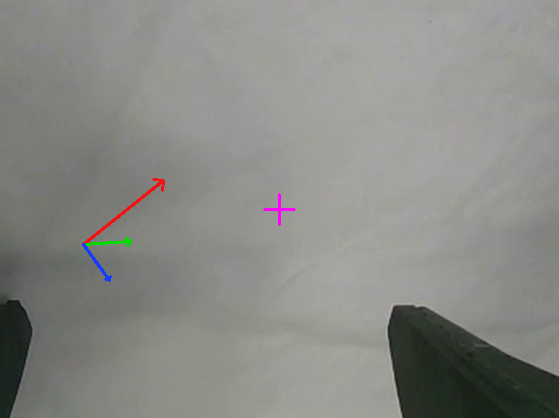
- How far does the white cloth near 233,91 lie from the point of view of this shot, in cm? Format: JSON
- {"value_cm": 17}
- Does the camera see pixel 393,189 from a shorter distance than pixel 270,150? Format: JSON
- {"value": false}
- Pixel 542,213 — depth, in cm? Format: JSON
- {"value_cm": 33}
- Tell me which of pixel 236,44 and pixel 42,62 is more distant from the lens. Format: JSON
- {"value": "pixel 236,44"}
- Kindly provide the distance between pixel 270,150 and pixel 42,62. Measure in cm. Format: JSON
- {"value_cm": 7}
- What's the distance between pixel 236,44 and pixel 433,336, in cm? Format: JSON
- {"value_cm": 9}
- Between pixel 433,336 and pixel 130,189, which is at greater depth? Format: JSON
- {"value": "pixel 130,189"}
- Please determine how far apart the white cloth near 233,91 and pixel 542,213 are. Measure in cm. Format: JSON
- {"value_cm": 21}
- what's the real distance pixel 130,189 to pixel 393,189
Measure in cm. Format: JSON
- {"value_cm": 11}
